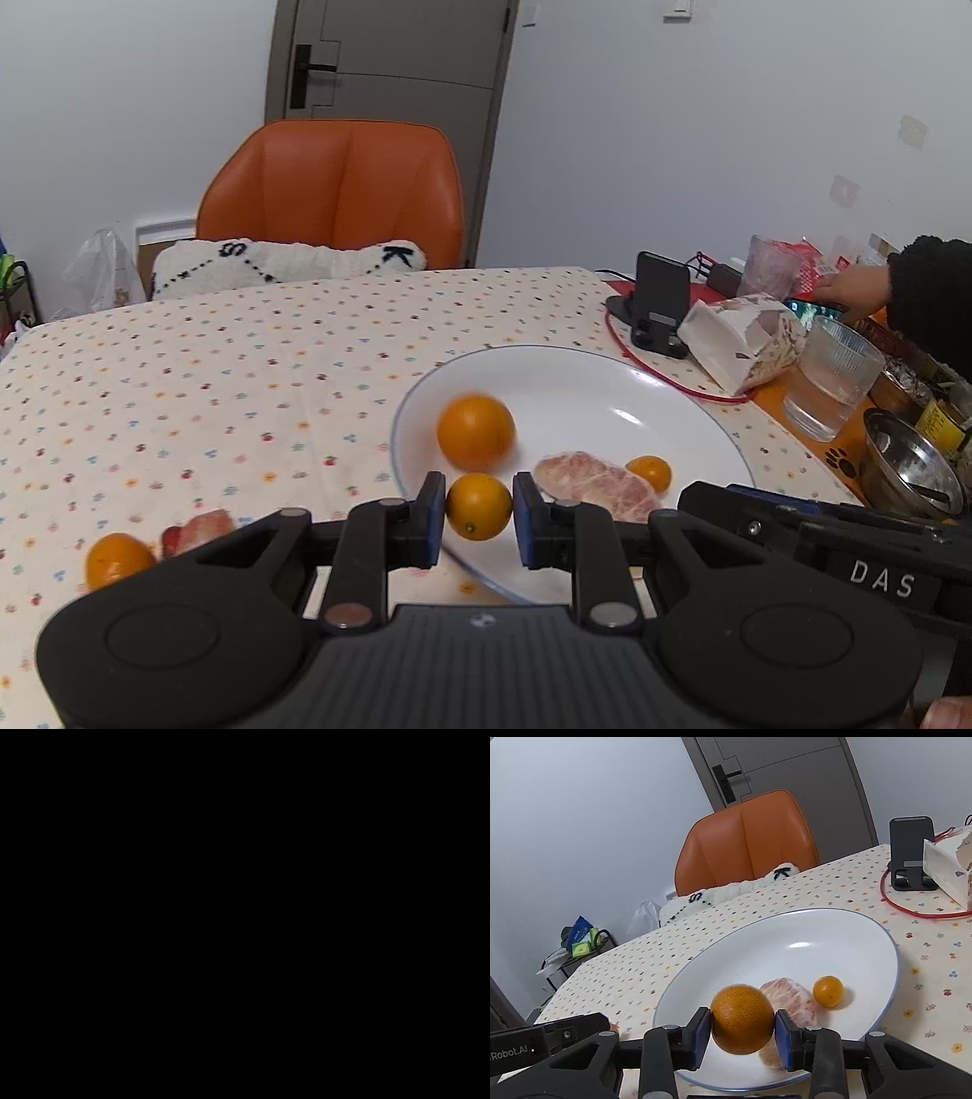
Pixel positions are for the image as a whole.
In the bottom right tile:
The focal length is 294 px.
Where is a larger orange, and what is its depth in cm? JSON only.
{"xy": [742, 1019], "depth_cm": 12.9}
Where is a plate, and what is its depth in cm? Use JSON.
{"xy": [853, 936], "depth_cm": 25.2}
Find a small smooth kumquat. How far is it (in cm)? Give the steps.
Pixel: (827, 992)
Endpoints: (816, 980), (840, 1003)
Size in the image = √((840 - 816)² + (1003 - 980)²) = 33 px
True size ≈ 2.5 cm
Depth = focal length × true size / size in the image = 294 × 2.5 / 33 = 22.3 cm
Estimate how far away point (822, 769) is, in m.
1.456
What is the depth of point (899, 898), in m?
0.323
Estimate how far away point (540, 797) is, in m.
1.465
